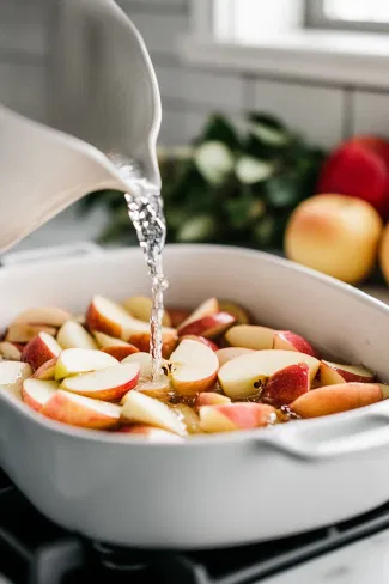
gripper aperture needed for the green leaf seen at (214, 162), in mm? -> Just about 35 millimetres.
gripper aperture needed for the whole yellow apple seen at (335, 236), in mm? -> Just about 88 millimetres.
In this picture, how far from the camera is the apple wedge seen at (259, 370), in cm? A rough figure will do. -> That's 104 centimetres.
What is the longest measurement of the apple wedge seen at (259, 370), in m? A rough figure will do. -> Looks like 0.07 metres.
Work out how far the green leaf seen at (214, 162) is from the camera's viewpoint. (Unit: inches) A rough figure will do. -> The depth is 55 inches.
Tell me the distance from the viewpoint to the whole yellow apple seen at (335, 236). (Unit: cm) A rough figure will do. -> Depth: 125 centimetres.
